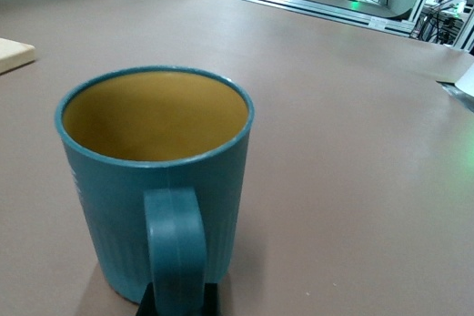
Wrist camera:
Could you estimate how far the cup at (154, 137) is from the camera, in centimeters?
The cup at (154, 137) sits about 18 cm away.

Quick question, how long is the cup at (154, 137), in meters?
close to 0.11 m

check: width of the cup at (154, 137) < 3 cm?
No.

